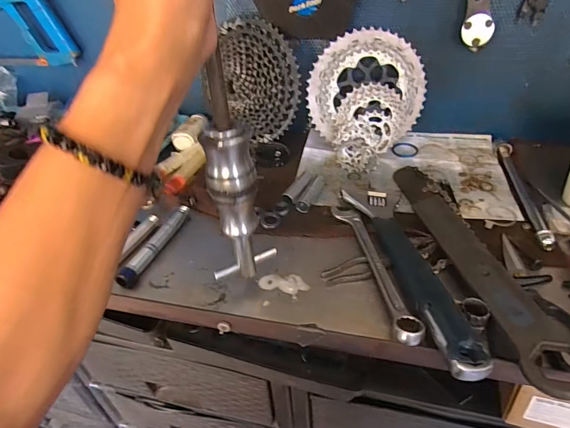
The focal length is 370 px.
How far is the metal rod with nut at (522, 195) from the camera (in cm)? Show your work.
Edges: (499, 140), (551, 250)
Real size across the view: about 16.1 cm
Size in the image = sqrt((551 - 499)^2 + (250 - 140)^2) = 122 px
Depth = focal length * real size / size in the image = 370 * 16.1 / 122 = 48.8 cm
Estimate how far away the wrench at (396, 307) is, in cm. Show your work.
Edges: (336, 206), (417, 345)
Real size across the view: about 17.1 cm
Size in the image = sqrt((417 - 336)^2 + (345 - 206)^2) = 161 px
Depth = focal length * real size / size in the image = 370 * 17.1 / 161 = 39.3 cm
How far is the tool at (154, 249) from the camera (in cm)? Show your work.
Edges: (184, 205), (120, 286)
Real size across the view: about 12.5 cm
Size in the image = sqrt((184 - 120)^2 + (286 - 205)^2) = 103 px
Depth = focal length * real size / size in the image = 370 * 12.5 / 103 = 44.9 cm
